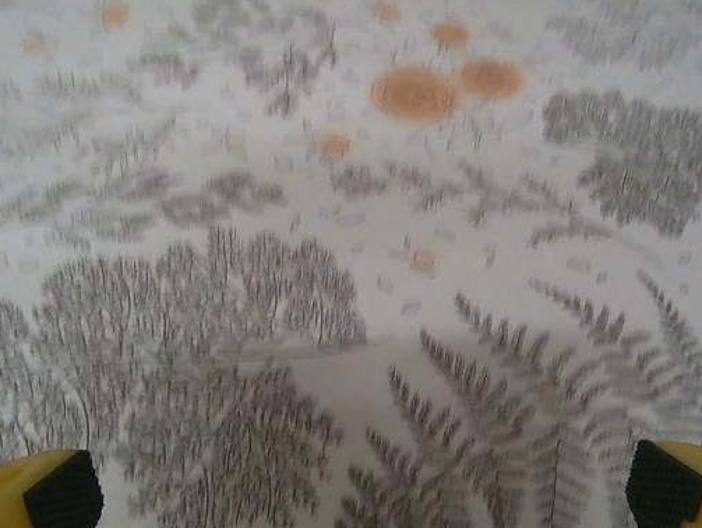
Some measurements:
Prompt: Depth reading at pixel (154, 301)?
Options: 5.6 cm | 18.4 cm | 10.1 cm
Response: 18.4 cm

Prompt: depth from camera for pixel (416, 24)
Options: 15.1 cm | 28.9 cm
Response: 28.9 cm

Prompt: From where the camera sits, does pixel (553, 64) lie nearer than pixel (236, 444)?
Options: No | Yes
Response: No

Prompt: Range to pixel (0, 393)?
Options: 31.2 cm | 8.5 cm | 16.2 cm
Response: 16.2 cm

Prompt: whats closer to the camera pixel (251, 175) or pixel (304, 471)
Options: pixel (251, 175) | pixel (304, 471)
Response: pixel (304, 471)

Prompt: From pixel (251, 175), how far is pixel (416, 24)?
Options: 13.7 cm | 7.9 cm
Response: 13.7 cm

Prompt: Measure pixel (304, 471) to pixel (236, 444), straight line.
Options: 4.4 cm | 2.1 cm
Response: 2.1 cm

